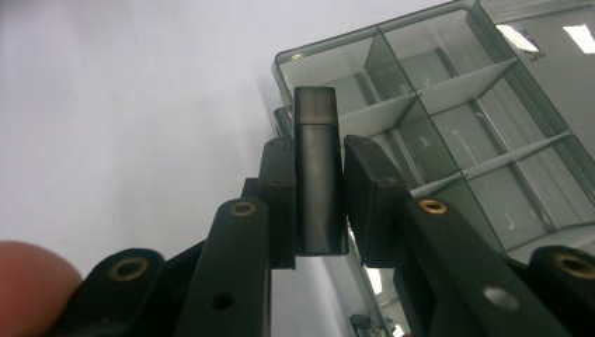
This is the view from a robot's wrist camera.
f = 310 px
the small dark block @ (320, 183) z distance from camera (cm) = 9.4
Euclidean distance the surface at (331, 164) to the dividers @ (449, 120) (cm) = 14.3
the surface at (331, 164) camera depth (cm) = 9.7
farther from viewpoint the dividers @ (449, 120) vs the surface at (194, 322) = dividers @ (449, 120)
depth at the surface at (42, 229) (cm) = 17.8
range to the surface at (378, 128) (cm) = 18.9
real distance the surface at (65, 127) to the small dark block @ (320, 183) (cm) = 19.5
